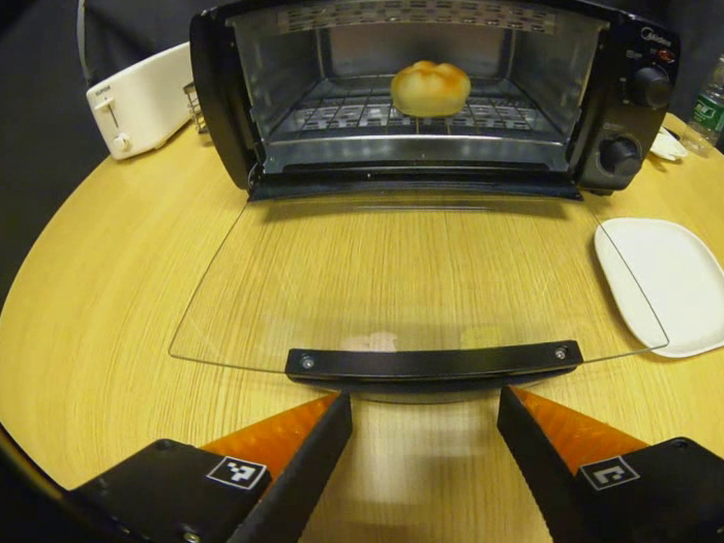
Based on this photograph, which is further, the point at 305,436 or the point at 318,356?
the point at 318,356

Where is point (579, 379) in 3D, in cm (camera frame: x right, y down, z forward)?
(11.4, 6.9, 14.2)

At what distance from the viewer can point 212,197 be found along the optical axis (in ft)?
0.968

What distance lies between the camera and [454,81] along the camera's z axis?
19.5 cm

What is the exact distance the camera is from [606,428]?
0.081 metres

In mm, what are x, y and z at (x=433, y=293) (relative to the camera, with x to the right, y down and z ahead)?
(42, 15, 194)

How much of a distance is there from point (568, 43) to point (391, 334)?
0.251m

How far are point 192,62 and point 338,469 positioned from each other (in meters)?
0.290

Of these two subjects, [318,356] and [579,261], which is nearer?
[318,356]

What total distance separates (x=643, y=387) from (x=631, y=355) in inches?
0.98

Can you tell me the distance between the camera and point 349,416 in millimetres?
142

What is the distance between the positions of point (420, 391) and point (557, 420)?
0.223 ft

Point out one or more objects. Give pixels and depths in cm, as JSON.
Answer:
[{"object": "door handle", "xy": [433, 360], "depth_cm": 14.8}]

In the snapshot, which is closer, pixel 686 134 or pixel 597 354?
pixel 597 354

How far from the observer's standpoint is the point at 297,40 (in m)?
0.240

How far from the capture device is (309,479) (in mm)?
91

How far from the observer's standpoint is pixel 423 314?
0.608ft

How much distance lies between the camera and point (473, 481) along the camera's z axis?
0.400 ft
